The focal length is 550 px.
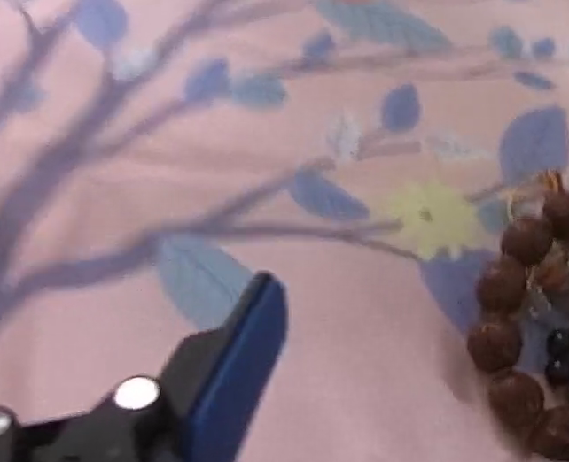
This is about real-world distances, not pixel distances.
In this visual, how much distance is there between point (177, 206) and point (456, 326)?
0.099 meters

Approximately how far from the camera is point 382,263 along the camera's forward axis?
0.567 feet

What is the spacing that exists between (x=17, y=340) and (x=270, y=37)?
6.30 inches

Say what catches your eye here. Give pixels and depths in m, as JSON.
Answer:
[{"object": "pink tablecloth", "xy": [166, 144], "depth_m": 0.197}]

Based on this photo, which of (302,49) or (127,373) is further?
(302,49)

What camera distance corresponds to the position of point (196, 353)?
9.5 cm

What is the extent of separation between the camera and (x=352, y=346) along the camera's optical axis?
0.159 metres

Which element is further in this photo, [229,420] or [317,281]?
[317,281]

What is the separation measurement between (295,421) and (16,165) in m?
0.137

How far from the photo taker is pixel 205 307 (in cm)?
16.5

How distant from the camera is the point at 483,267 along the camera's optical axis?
6.73 inches

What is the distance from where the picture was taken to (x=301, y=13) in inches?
9.41

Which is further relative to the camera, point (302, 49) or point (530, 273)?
point (302, 49)

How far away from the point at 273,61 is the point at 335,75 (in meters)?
0.027

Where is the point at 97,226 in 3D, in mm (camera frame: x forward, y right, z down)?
(179, -65, 0)

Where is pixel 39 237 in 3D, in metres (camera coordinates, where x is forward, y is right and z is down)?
(0.177, -0.086, 0.005)

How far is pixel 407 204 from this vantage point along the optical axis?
18.4 cm

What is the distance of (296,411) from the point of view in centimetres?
14.9
